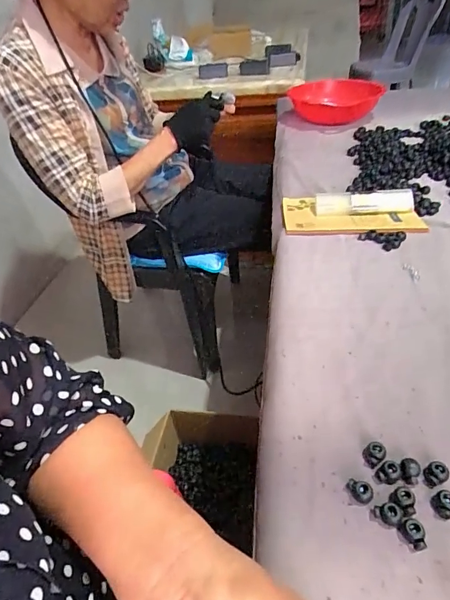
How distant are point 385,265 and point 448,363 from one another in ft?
0.577

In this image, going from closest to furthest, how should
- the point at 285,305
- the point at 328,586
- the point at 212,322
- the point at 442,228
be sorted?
the point at 328,586 → the point at 285,305 → the point at 442,228 → the point at 212,322

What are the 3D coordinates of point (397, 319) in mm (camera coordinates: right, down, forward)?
(201, 23, 469)

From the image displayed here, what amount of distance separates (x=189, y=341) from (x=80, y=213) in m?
0.693

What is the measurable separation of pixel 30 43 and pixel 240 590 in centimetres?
88.1

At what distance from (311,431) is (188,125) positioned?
0.727m

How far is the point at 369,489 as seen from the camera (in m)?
0.313

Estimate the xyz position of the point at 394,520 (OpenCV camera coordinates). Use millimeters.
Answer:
(125, 163, 297)

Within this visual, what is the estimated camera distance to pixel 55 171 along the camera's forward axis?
2.448ft

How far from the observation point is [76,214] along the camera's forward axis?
804mm

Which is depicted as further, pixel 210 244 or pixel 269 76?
pixel 269 76

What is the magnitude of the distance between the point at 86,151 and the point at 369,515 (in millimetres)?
773

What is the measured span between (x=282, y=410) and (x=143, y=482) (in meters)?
0.157

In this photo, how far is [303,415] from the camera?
377 millimetres

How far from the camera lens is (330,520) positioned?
0.310 m

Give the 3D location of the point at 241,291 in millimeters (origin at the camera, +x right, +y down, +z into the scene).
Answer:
(59, -32, 1456)

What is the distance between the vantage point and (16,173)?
1.350 m

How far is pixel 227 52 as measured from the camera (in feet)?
7.713

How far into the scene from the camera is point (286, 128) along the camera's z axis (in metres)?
1.074

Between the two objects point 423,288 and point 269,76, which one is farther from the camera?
point 269,76

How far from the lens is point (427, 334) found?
1.463ft

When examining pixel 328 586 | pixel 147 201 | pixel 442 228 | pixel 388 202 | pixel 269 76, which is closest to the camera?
pixel 328 586

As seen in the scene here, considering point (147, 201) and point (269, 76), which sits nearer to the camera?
point (147, 201)
